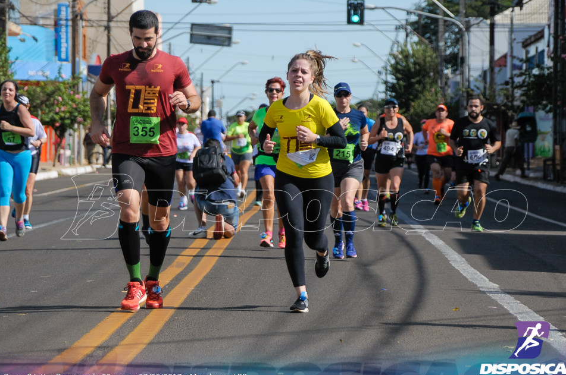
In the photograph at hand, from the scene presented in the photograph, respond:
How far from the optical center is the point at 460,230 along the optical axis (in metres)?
12.1

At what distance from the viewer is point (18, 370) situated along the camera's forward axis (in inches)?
175

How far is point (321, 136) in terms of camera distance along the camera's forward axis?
6227mm

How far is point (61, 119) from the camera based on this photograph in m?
34.6

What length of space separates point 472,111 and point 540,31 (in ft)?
113

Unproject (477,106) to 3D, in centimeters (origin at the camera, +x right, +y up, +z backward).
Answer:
(275, 116, -1186)

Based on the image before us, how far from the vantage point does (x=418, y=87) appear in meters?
58.5

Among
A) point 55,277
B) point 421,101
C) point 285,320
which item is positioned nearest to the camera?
point 285,320

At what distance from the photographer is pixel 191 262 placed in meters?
8.71

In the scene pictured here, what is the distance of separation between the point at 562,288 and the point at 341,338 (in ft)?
9.32

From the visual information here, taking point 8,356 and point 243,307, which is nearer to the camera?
point 8,356

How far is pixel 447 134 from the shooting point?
16.9m

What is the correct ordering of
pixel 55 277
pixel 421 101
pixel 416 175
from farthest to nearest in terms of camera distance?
pixel 421 101 → pixel 416 175 → pixel 55 277

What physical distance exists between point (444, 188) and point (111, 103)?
34.6m

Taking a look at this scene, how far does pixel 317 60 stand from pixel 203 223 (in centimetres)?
505

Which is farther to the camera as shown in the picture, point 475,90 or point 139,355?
point 475,90

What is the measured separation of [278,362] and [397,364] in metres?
0.67

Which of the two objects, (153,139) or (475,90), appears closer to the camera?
(153,139)

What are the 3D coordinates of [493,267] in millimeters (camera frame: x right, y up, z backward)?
(2141, -816, -8500)

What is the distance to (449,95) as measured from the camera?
43419mm

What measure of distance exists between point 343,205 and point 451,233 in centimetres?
308

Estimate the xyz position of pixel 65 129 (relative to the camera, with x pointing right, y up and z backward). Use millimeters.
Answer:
(-9185, 2441, -35508)

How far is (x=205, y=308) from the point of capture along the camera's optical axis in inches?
248
